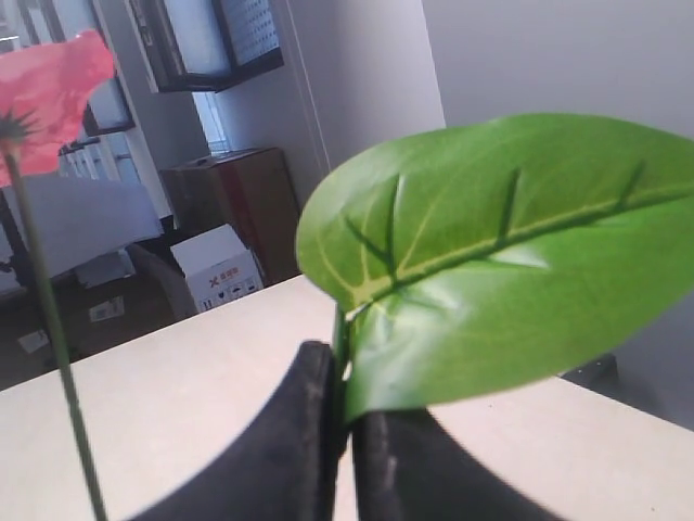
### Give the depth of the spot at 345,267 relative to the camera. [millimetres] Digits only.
101

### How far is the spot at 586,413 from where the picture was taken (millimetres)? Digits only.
427

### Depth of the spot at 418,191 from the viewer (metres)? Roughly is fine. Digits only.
0.10

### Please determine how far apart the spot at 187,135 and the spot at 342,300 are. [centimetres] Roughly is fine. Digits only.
316

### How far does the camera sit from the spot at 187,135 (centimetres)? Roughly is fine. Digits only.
307

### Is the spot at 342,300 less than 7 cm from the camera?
No.

